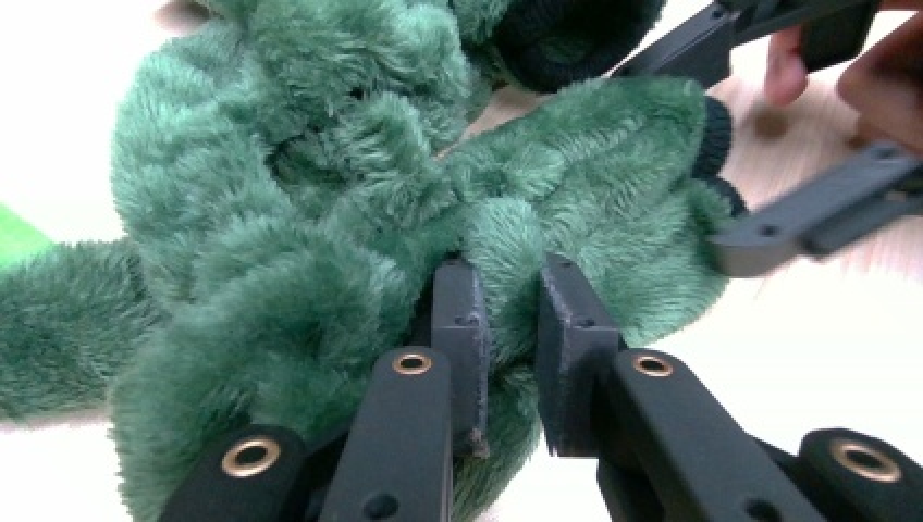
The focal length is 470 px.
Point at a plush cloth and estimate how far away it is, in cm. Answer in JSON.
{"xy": [303, 188], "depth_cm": 9.2}
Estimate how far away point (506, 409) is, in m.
0.09
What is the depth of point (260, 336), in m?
0.07
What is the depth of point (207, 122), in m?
0.09
